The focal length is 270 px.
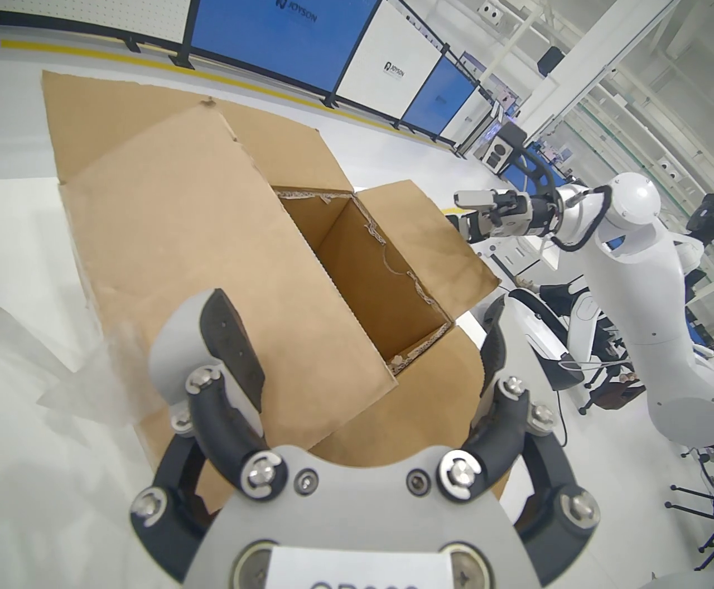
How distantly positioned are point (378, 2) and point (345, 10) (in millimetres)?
359

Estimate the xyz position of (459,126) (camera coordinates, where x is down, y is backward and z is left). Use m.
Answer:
(-3.157, -4.902, -1.786)

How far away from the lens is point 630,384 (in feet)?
6.11

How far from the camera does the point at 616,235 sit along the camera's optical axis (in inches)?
13.48

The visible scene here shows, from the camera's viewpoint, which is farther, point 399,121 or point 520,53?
point 520,53

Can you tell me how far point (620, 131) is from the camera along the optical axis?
6.31m

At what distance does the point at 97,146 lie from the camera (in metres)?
0.19

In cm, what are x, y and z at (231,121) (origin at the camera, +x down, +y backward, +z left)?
(-19.6, -29.2, 15.1)

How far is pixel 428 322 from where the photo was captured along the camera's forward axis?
36.8 cm

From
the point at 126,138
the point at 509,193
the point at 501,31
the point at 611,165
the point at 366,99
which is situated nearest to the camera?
the point at 126,138

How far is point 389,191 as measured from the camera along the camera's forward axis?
420 mm

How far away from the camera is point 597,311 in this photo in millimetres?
1528

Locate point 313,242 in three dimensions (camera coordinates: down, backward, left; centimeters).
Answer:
(-8.6, -44.2, 8.4)

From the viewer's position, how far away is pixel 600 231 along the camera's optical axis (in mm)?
350

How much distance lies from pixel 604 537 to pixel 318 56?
428.7 centimetres

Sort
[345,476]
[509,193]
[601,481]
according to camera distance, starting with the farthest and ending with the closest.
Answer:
[601,481] → [509,193] → [345,476]

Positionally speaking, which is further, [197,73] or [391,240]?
[197,73]

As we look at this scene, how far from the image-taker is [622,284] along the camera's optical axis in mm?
359

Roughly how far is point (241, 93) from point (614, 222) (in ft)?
8.35

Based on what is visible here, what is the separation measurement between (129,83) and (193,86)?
82.77 inches

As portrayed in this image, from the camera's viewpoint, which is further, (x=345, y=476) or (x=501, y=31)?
(x=501, y=31)

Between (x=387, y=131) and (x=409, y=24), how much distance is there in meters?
1.14

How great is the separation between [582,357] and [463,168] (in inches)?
169.38
